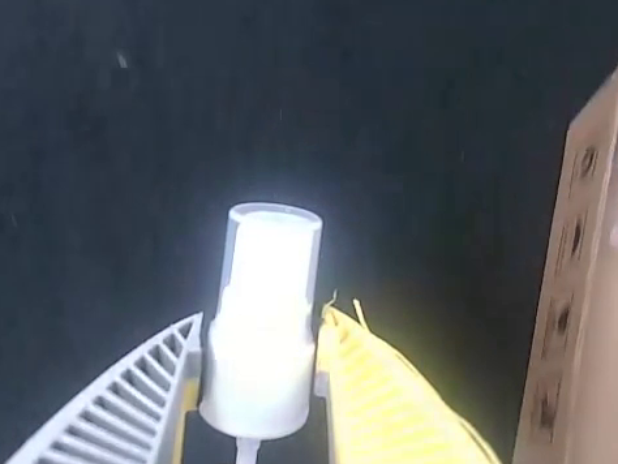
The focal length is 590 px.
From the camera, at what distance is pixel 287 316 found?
0.388ft

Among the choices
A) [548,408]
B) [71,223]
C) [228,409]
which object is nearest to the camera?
[228,409]

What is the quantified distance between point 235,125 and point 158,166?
3.9 centimetres

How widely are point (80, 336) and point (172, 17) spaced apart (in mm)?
154

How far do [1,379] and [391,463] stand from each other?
202 millimetres

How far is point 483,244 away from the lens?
249 mm

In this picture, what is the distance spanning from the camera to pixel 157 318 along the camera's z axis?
0.241 metres

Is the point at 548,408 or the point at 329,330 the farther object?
the point at 548,408

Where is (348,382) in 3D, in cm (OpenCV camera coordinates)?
(0.7, 2.8, 10.9)

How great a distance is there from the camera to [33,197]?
257mm

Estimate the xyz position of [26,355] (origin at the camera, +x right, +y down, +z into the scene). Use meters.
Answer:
(-0.115, 0.050, 0.237)

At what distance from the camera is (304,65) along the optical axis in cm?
27.4

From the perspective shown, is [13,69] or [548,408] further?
[13,69]

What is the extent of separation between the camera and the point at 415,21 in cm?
27.9

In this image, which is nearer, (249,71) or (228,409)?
(228,409)

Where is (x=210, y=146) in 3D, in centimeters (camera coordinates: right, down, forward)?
(-4.4, -3.8, 26.3)

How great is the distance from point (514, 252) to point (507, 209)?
0.019 meters

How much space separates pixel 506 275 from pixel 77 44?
220 mm

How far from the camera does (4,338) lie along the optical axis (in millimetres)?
239

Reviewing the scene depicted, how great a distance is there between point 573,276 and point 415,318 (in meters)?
0.060

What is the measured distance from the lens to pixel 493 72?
0.889 feet

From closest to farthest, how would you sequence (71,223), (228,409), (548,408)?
(228,409), (548,408), (71,223)

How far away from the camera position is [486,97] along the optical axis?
0.268 m
